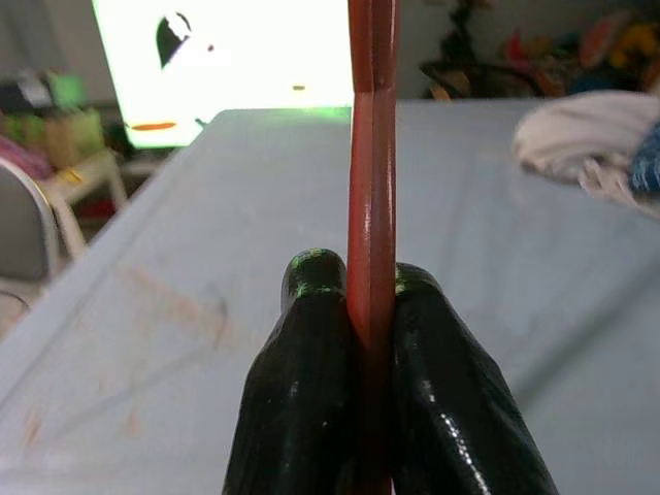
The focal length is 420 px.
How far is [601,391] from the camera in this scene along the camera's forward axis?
179mm

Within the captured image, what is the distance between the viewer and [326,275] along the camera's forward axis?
0.262 ft

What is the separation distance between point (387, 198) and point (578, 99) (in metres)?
0.459

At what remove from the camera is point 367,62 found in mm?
79

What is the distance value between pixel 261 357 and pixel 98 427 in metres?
0.156

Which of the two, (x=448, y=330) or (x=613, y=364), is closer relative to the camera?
(x=448, y=330)

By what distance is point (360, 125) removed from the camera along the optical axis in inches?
3.15

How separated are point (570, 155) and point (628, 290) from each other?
202 millimetres

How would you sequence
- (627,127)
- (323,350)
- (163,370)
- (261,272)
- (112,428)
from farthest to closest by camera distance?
(627,127) > (261,272) > (163,370) > (112,428) > (323,350)

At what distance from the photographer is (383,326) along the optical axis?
0.223 ft

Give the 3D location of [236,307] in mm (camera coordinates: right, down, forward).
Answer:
(-59, 36, 253)

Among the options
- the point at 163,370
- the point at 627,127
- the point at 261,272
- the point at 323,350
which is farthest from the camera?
the point at 627,127

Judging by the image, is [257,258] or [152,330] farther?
[257,258]

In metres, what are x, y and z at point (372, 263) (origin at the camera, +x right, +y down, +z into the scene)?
(0.007, 0.002, 0.071)

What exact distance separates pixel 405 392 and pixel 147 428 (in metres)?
0.158

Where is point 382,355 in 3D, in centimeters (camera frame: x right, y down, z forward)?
(0.8, 1.7, 6.8)

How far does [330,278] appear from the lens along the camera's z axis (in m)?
0.079

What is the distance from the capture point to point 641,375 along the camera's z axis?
18.7 cm

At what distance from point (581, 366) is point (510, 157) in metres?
0.298

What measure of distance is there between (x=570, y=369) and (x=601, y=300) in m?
0.068

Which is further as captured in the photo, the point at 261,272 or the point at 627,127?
the point at 627,127

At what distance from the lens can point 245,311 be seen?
0.250 metres

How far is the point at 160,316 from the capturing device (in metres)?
0.245
